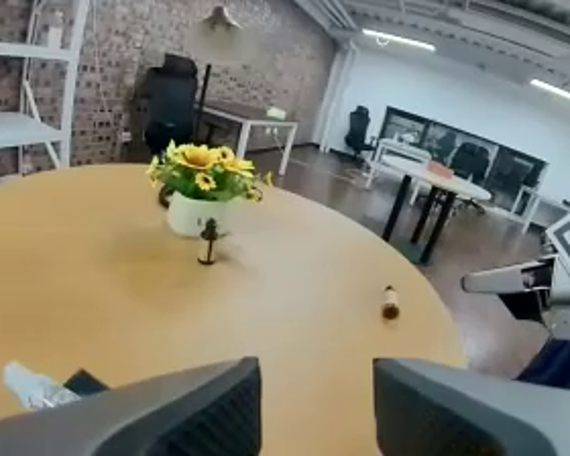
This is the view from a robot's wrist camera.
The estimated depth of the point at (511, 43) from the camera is 331 cm.
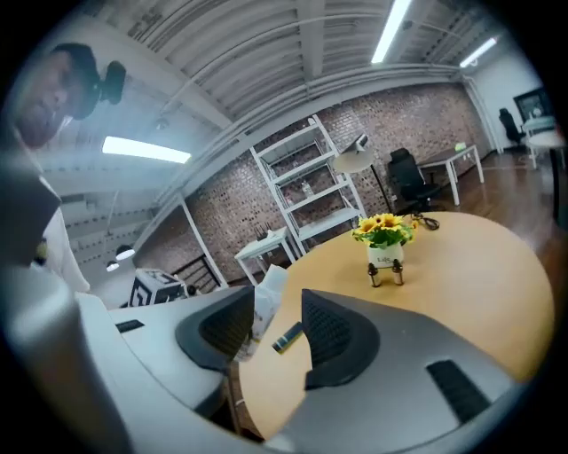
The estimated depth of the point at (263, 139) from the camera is 228 cm.
